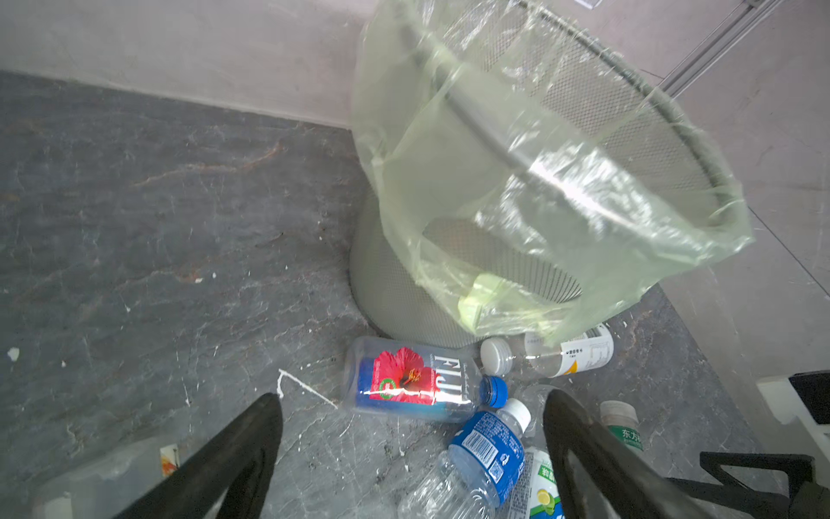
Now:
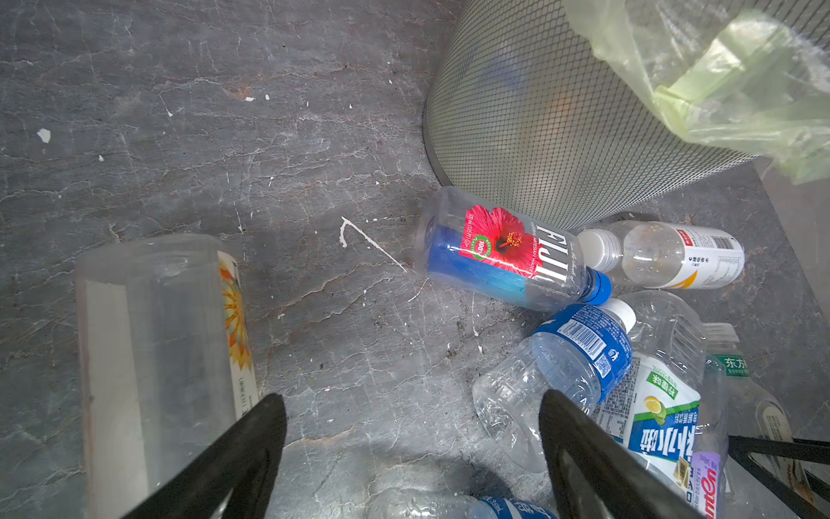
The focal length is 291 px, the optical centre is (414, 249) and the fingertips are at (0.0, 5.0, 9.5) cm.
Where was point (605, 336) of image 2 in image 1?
[497, 443]
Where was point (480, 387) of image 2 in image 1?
[407, 507]
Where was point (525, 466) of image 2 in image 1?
out of view
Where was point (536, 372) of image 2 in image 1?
[456, 480]
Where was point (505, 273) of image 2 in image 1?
[411, 404]
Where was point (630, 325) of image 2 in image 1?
[525, 422]
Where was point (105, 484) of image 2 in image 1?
out of view
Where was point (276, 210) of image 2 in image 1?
[220, 377]
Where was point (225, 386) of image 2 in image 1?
out of view
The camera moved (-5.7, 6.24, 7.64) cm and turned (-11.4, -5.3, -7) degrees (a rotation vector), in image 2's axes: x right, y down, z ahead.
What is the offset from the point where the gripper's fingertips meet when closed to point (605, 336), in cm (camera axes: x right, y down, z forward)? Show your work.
In image 1: (497, 443)
Lens distortion: small
With the camera's turn undone = (497, 443) rotated by (11.4, 5.3, 7) degrees = (497, 381)
Shift in x = 497 - 605 = -108 px
Pixels from centre = 497 - 414 = 83 px
Depth = (focal length × move right - pixels from centre × move ahead) / shift = (291 × (-5.7) - 83 × 7.64) / (-108) = (-1658.7 - 634.12) / (-108) = -2292.82 / (-108) = 21.2 cm
Right of the camera ≈ 14.0 cm
Down from the camera ≈ 6.0 cm
From the fingertips = (right, down, depth) - fingertips = (14.0, 6.0, 21.2) - (0.0, 5.0, 9.5) = (14.0, 1.0, 11.7) cm
If I closed now, would that point be between the fingertips? no
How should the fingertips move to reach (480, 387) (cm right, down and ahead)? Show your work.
In image 1: (407, 507)
Lens distortion: small
With the camera's turn undone = (407, 507) rotated by (11.4, 5.3, 7) degrees = (409, 417)
Shift in x = 409 - 480 = -71 px
Pixels from centre = 409 - 414 = -5 px
Depth = (focal length × move right - pixels from centre × move ahead) / shift = (291 × (-5.7) - (-5) × 7.64) / (-71) = (-1658.7 - (-38.2)) / (-71) = -1620.5 / (-71) = 22.8 cm
Right of the camera ≈ 5.2 cm
Down from the camera ≈ 10.1 cm
From the fingertips = (right, down, depth) - fingertips = (5.2, 10.1, 22.8) - (0.0, 5.0, 9.5) = (5.2, 5.1, 13.3) cm
If I closed now, would that point be between the fingertips? no
